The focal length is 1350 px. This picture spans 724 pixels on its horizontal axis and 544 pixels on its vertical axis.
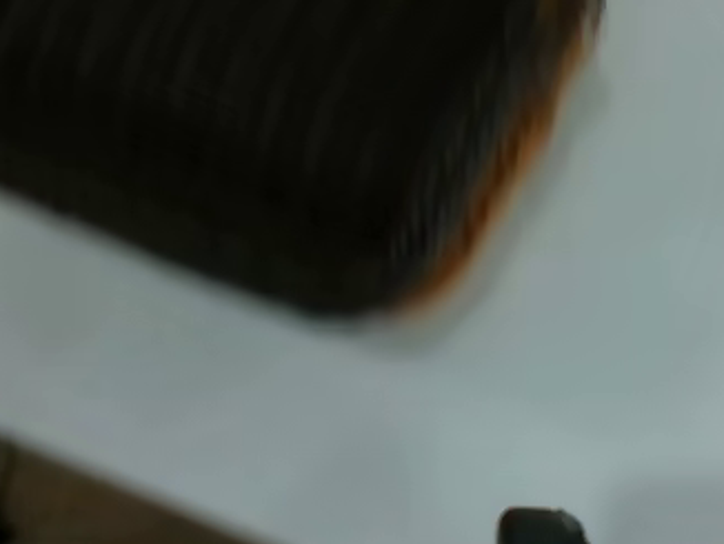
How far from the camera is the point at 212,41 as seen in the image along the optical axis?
23.79 inches

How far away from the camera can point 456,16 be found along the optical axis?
0.585 m

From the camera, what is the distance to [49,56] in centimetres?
61.6

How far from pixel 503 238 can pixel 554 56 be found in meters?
0.113

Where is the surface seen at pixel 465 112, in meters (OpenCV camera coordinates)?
(0.037, -0.057, 0.480)

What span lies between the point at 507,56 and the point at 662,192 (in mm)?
129

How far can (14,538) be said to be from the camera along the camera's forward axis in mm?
601

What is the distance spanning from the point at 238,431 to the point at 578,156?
191 millimetres

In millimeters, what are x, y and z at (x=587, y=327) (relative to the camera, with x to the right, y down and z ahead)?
(96, 24, 574)

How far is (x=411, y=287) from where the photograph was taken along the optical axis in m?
0.478

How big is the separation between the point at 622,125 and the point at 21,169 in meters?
0.254

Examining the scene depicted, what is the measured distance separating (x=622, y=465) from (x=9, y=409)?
0.271 metres

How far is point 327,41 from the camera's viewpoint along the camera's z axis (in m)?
0.594

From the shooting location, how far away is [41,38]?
2.028ft

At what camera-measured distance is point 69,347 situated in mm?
611

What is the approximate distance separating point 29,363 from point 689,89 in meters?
0.316

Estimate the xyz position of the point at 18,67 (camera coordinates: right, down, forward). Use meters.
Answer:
(-0.157, -0.094, 0.618)

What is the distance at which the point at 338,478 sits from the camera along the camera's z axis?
0.582 m
